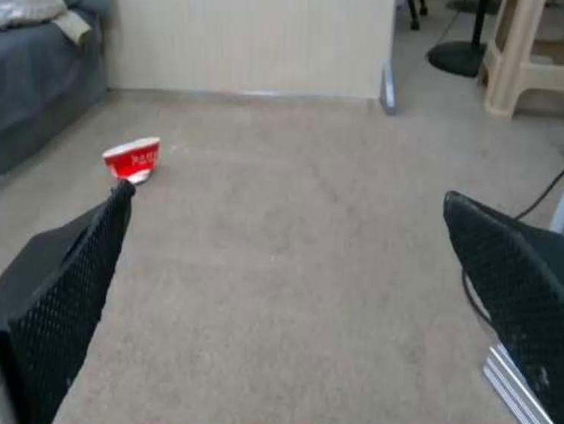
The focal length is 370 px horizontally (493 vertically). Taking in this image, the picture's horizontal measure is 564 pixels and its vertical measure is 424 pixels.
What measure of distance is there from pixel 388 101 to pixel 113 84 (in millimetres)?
1160

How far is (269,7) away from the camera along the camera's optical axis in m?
1.391

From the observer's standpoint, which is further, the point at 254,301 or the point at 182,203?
the point at 182,203

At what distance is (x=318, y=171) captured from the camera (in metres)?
1.077

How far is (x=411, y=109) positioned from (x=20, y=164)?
1.366 meters

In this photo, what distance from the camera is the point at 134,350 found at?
630 millimetres

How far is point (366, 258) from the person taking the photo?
0.809 m

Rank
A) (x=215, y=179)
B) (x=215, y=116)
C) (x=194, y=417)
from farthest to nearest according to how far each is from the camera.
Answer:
(x=215, y=116) > (x=215, y=179) > (x=194, y=417)

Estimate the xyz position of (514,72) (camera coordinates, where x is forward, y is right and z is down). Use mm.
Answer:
(1285, 793, -357)

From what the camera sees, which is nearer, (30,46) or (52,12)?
(30,46)

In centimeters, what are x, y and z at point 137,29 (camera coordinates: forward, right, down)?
(147.2, -59.8, -56.2)

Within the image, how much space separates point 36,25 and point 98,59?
295 mm

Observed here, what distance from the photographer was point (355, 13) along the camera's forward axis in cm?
137.2

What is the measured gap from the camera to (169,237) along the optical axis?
0.861 m

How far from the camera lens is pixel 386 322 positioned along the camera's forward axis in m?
0.685

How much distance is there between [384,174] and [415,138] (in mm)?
237

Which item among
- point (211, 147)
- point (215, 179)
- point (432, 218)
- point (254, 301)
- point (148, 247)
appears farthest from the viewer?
point (211, 147)

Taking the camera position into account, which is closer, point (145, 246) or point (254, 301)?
point (254, 301)

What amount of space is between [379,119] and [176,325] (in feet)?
3.126

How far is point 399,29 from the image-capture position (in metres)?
2.289

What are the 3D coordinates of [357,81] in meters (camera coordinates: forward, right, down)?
(1.461, 0.293, -0.384)

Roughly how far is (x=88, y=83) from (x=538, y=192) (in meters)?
1.542

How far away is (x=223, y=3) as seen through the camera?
55.11 inches
